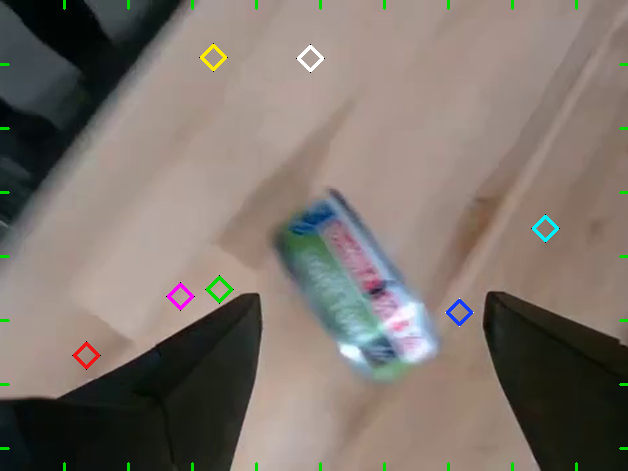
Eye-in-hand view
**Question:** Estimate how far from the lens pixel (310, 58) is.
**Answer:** about 25.6 centimeters

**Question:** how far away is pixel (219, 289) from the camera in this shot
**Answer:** about 23.9 centimeters

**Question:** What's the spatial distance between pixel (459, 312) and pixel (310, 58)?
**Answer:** about 17.0 centimeters

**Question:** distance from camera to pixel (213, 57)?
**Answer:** about 26.2 centimeters

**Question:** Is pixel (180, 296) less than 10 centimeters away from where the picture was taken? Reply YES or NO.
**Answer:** NO

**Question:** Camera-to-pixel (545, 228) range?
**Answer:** about 22.8 centimeters

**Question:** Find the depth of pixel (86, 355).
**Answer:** about 24.0 centimeters

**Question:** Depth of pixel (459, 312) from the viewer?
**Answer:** about 22.6 centimeters

